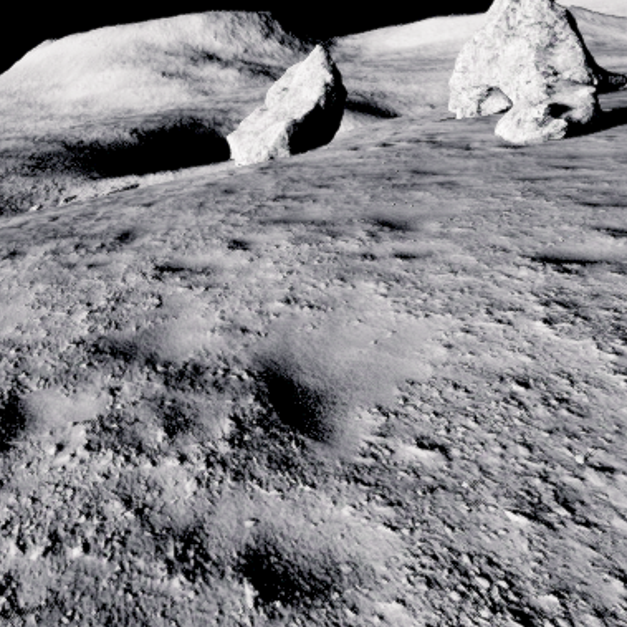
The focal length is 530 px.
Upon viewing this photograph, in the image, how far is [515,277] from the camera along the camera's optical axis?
194 inches

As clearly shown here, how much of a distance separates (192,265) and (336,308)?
2.41 meters

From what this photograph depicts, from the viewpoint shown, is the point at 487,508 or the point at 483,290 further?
the point at 483,290

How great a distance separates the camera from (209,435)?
3100 millimetres

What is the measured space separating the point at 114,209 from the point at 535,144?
9.78m

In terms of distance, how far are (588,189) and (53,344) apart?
699cm

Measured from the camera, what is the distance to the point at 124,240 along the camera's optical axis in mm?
7986

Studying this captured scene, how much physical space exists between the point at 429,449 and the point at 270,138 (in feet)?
94.2

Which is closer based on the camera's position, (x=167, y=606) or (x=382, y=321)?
(x=167, y=606)

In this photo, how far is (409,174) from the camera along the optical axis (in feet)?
35.0

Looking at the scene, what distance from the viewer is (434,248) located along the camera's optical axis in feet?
19.3

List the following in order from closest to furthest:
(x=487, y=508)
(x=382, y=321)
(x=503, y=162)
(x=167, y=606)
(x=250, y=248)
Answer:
(x=167, y=606) → (x=487, y=508) → (x=382, y=321) → (x=250, y=248) → (x=503, y=162)

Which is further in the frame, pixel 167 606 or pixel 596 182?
pixel 596 182

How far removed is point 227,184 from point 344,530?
1180 centimetres

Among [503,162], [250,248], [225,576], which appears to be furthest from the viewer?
[503,162]

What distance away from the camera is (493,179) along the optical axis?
30.1 feet

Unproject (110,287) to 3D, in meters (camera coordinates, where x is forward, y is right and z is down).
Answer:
(5.96, -2.41, -0.31)

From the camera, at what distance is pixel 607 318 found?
4.06 meters

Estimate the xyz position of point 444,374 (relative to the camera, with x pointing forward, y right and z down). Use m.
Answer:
(3.56, 0.81, 0.40)

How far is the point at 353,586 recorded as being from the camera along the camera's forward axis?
2.10 m

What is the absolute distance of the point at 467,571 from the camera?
7.07 feet

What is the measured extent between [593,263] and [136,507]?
14.2ft

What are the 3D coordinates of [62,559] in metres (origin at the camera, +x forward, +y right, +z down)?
(2.25, -1.16, 1.14)
